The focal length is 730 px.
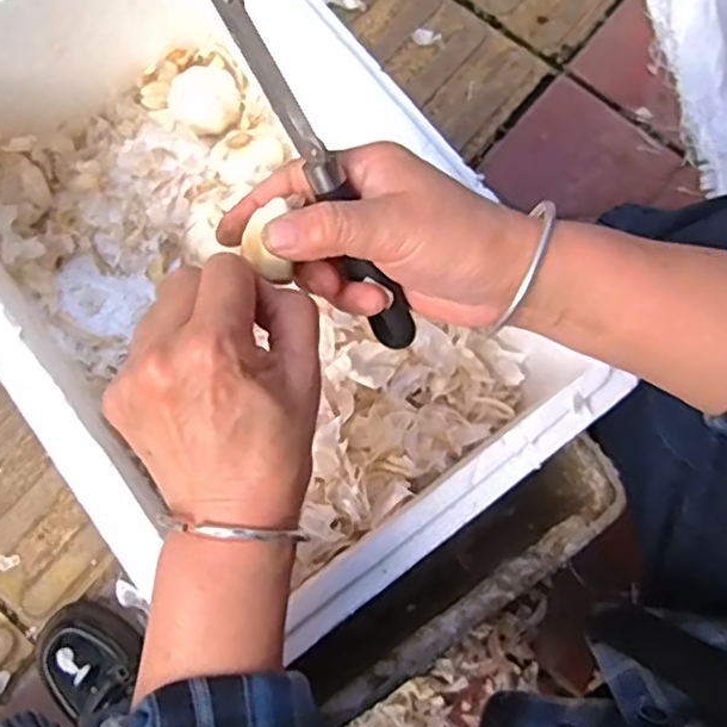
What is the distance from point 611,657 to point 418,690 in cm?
43.1

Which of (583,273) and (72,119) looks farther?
(72,119)

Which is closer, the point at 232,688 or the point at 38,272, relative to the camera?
the point at 232,688

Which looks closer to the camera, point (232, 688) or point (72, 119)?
point (232, 688)

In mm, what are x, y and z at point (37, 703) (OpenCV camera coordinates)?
(-332, 345, 718)

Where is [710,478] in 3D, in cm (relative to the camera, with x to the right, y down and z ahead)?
(18.9, 6.3, 41.1)

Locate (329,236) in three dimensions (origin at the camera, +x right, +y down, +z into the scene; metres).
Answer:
(-0.014, -0.050, 0.282)

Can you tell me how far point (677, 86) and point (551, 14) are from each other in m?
0.187

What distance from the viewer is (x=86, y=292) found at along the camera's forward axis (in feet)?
1.798

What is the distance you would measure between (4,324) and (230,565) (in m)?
0.212

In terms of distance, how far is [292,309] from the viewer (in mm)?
293

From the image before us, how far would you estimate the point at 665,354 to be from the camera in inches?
12.48

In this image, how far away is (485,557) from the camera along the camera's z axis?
24.31 inches

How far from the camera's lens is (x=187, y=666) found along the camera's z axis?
0.258m

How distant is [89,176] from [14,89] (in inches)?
3.03

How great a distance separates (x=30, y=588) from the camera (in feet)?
2.445

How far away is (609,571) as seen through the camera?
0.776 metres

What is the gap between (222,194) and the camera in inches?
21.20

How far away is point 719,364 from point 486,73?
0.730 metres

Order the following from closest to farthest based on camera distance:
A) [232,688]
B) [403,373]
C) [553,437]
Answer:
[232,688]
[553,437]
[403,373]

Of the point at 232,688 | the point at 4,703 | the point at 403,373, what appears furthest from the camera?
the point at 4,703

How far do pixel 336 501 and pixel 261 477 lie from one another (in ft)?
0.540

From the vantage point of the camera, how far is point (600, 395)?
1.346ft
